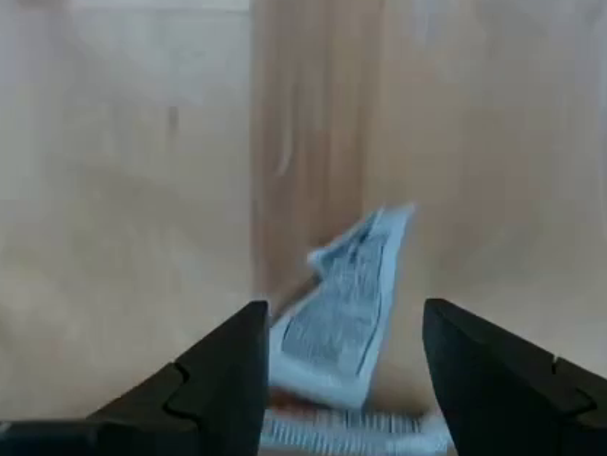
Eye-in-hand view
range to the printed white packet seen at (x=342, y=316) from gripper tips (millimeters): 4
